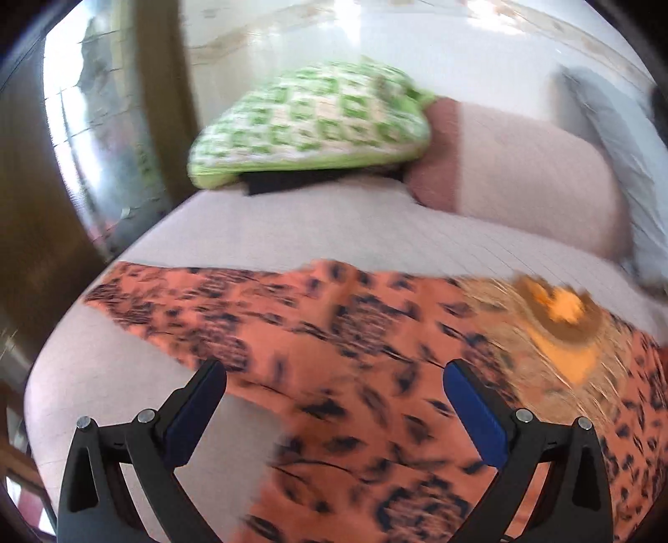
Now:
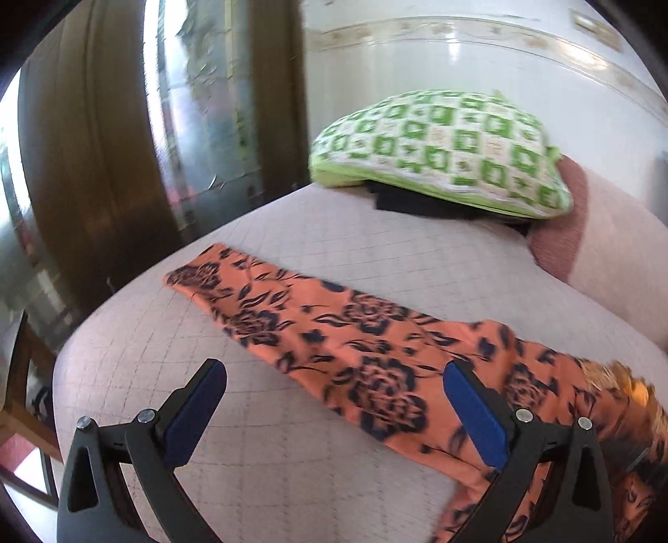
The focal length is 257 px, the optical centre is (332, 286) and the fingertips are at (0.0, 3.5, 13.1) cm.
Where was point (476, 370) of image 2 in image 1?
[300, 308]
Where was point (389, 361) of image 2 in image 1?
[222, 316]
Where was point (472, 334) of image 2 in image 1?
[303, 277]
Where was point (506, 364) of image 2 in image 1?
[338, 296]
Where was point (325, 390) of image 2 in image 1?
[173, 347]
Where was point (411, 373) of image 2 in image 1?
[235, 320]
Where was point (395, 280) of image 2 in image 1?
[249, 251]
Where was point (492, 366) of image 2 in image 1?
[318, 301]
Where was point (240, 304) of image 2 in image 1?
[132, 303]
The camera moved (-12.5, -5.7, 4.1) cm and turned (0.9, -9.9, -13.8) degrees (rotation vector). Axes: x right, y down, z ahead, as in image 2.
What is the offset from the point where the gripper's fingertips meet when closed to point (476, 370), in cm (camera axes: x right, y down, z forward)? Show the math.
In image 1: (300, 308)
Lens distortion: too large to triangulate
Estimated depth ~ 20.0 cm
Right of the camera ~ 13.2 cm
Down from the camera ~ 7.7 cm
Offset = (right, down, depth) - fingertips = (13.2, 7.7, 20.0) - (0.0, 3.5, 13.1) = (13.2, 4.2, 6.9) cm
Would the fingertips close on that exact spot? no
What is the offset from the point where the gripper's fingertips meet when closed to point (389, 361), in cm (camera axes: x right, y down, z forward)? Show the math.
In image 1: (222, 316)
Lens distortion: too large to triangulate
Estimated depth ~ 22.2 cm
Right of the camera ~ 5.1 cm
Down from the camera ~ 6.8 cm
Offset = (right, down, depth) - fingertips = (5.1, 6.8, 22.2) - (0.0, 3.5, 13.1) = (5.1, 3.3, 9.1) cm
Would the fingertips close on that exact spot? no
